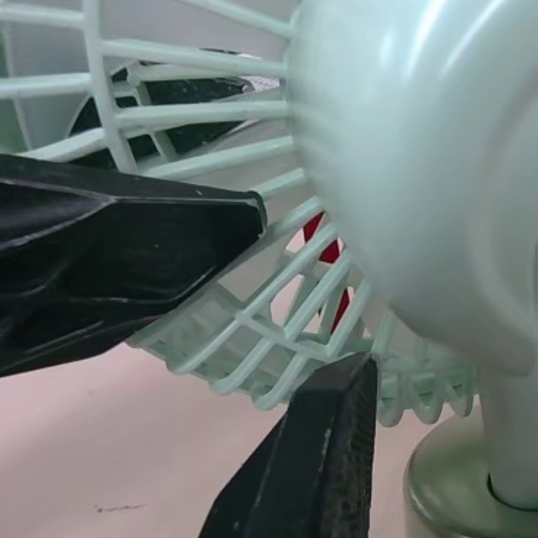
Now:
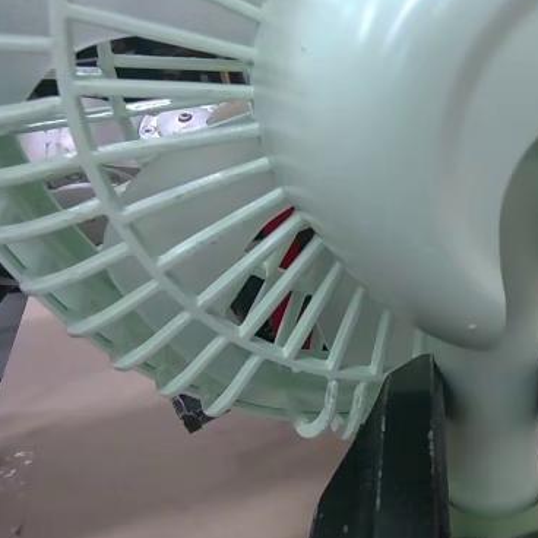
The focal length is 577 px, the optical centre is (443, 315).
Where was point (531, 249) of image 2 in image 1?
moved
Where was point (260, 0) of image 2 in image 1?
moved
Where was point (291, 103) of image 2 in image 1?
moved
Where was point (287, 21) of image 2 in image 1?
moved
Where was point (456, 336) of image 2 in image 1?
moved
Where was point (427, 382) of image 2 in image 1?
on the gripper
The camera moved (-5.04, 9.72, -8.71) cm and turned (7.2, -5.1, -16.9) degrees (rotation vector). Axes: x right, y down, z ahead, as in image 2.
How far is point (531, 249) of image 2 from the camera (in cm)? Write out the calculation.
In image 1: it moved, so can't triangulate
Depth by eye ~ 7.4 cm
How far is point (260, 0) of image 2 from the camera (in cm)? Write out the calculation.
In image 1: it moved, so can't triangulate
Depth by eye ~ 6.6 cm
